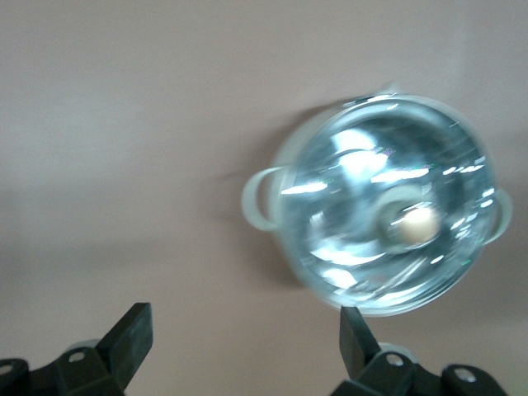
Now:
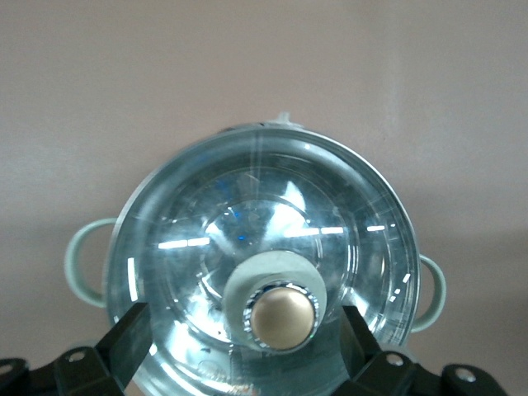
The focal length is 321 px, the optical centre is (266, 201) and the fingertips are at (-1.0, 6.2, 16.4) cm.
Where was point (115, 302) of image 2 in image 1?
[291, 223]
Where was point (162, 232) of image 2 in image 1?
[319, 176]
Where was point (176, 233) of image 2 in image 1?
[330, 176]
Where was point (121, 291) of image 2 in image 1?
[295, 216]
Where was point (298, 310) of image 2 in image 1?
[429, 220]
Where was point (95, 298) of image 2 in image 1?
[267, 222]
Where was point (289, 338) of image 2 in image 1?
[424, 236]
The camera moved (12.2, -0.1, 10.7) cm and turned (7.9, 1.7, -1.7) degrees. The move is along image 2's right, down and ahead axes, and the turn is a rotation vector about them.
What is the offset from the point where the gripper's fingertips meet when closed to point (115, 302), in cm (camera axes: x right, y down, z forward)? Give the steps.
Match in image 1: (291, 223)
Lens distortion: small
Corrected for the turn = (291, 223) rotated by (-7.9, -1.7, 1.7) degrees = (280, 269)
Shift in x = 280 - 115 = 165 px
Pixels from centre = 280 - 266 = 14 px
Depth = (focal length × move right - pixels from centre × move ahead) / shift = (321 × 12.2 - 14 × 10.7) / 165 = (3916.2 - 149.8) / 165 = 3766.4 / 165 = 22.8 cm
Right of the camera ≈ -10.9 cm
Down from the camera ≈ 7.2 cm
From the fingertips = (right, down, depth) - fingertips = (-10.9, 7.2, 22.8) - (-1.0, 6.2, 16.4) = (-9.9, 1.0, 6.4) cm
Would the fingertips close on that exact spot? no
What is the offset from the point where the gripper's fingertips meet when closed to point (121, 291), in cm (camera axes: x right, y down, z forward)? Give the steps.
Match in image 1: (295, 216)
Lens distortion: small
Corrected for the turn = (295, 216) rotated by (-7.9, -1.7, 1.7) degrees = (285, 262)
Shift in x = 285 - 121 = 164 px
Pixels from centre = 285 - 266 = 19 px
Depth = (focal length × move right - pixels from centre × move ahead) / shift = (321 × 12.2 - 19 × 10.7) / 164 = (3916.2 - 203.3) / 164 = 3712.9 / 164 = 22.6 cm
Right of the camera = (x - centre x) × depth / focal length = (121 - 266) × 22.6 / 321 = -10.2 cm
Down from the camera = (y - centre y) × depth / focal length = (291 - 201) × 22.6 / 321 = 6.3 cm
From the fingertips = (right, down, depth) - fingertips = (-10.2, 6.3, 22.6) - (-1.0, 6.2, 16.4) = (-9.2, 0.1, 6.2) cm
Would the fingertips close on that exact spot? no
